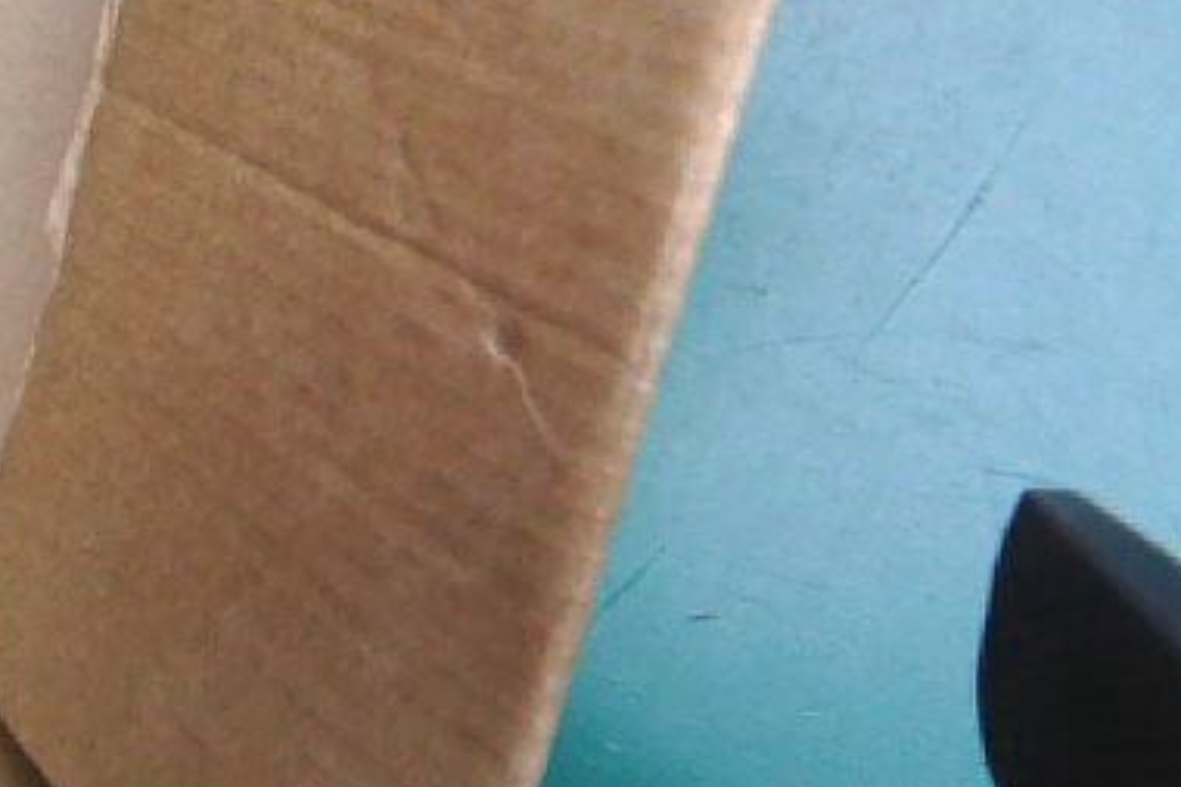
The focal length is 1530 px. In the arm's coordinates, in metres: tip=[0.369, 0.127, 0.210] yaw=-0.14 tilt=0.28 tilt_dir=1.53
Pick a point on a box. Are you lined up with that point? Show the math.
Box: pixel (352, 203)
Going straight down, the gripper lands at: (488, 511)
Offset right in the image ≈ -0.015 m
Offset up in the image ≈ 0.026 m
Image right, in the arm's axes = (cos(yaw), sin(yaw)) = (cos(-0.14), sin(-0.14)) = (0.990, -0.140)
Image up, in the arm's axes = (-sin(yaw), cos(yaw)) = (0.140, 0.990)
Move = offset right × image right + offset up × image up = -0.015 × (0.990, -0.140) + 0.026 × (0.140, 0.990) = (-0.011, 0.028) m
Goal = tip + move = (0.369, 0.127) + (-0.011, 0.028) = (0.358, 0.155) m
Distance to move = √((-0.011)² + 0.028²) = 0.030 m
Lined up (within 0.02 m)? 0.030 ≥ 0.02, so no
